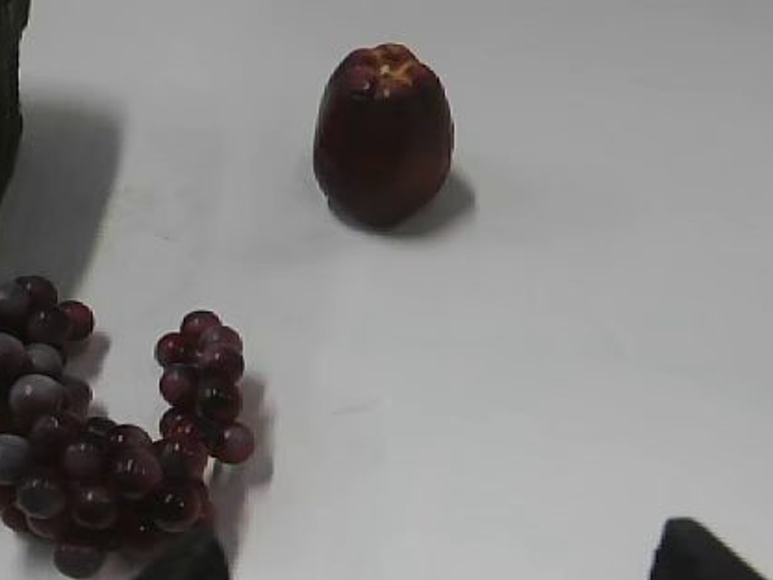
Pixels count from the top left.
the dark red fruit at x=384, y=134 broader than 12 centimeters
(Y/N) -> N
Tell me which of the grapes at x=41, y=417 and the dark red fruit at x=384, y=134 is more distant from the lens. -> the dark red fruit
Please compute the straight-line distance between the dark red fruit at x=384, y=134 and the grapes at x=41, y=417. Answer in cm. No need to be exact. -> 22 centimeters
